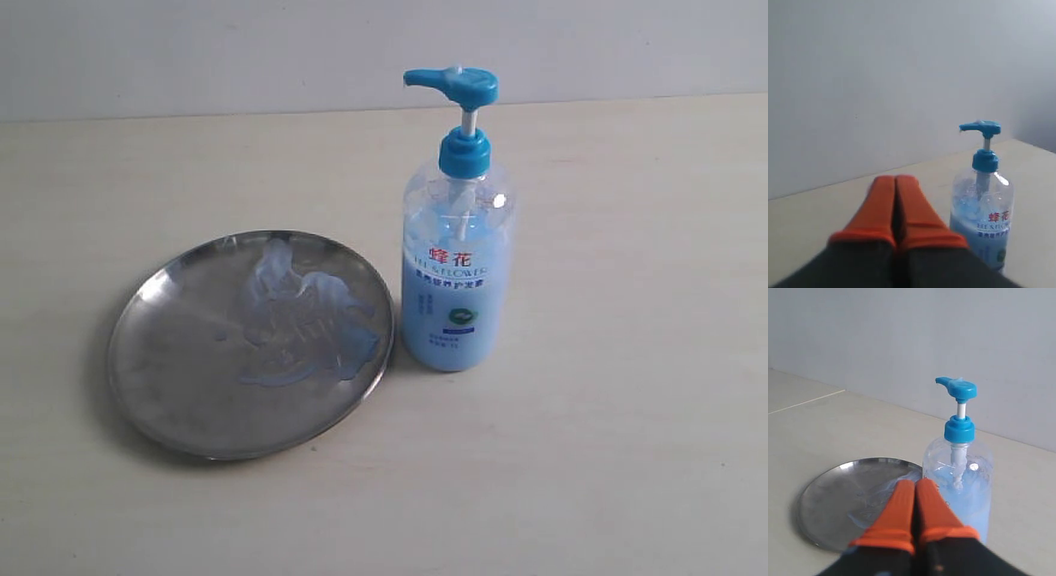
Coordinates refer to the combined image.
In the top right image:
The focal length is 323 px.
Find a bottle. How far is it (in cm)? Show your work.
Position in the image: (982, 212)
Opposite edges: (952, 191), (1012, 197)
Size in the image = √((1012 − 952)² + (197 − 191)²) = 60 px
True size ≈ 8.2 cm
Depth = focal length × true size ÷ size in the image = 323 × 8.2 ÷ 60 = 44.1 cm
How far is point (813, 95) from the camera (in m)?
0.72
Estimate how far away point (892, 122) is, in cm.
86.2
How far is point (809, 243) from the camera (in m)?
0.58
